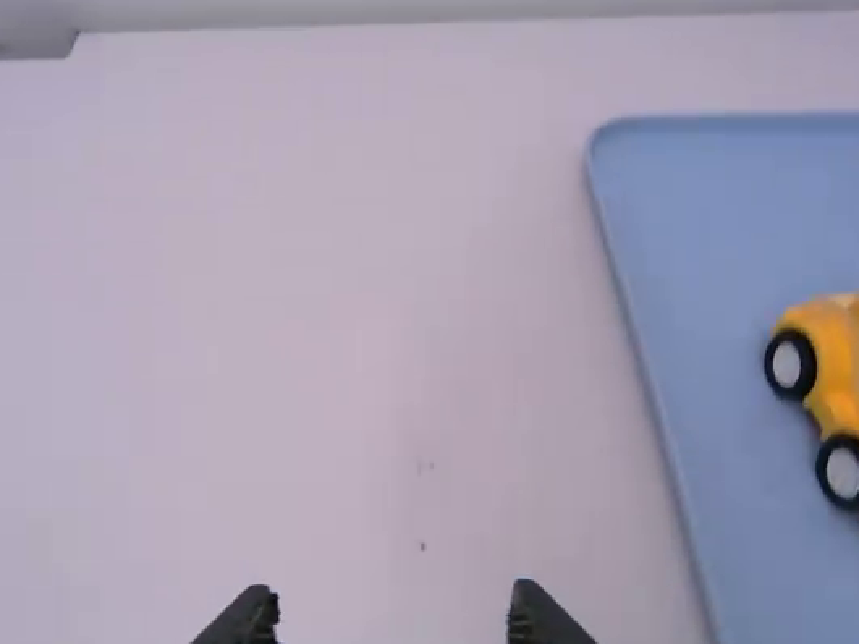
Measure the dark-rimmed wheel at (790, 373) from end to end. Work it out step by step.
True span ≈ 2.8 cm
Edge pixels: (790, 330), (790, 398)
Apparent span = 398 - 330 = 68 px
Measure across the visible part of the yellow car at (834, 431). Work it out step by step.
True span ≈ 8.0 cm
Edge pixels: (834, 296), (834, 504)
Apparent span = 504 - 296 = 208 px
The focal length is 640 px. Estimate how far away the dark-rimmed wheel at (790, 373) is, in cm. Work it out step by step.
Distance = focal length * true span / apparent span = 640 * 2.8 / 68 = 26.4 cm
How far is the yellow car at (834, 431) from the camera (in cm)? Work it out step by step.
Distance = focal length * true span / apparent span = 640 * 8.0 / 208 = 24.6 cm
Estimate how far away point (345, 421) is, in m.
0.263
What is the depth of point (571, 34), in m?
0.432
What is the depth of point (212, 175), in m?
0.353
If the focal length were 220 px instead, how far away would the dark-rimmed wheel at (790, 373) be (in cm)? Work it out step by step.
Distance = focal length * true span / apparent span = 220 * 2.8 / 68 = 9.1 cm
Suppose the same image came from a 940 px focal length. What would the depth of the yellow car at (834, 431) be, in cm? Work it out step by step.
Distance = focal length * true span / apparent span = 940 * 8.0 / 208 = 36.2 cm
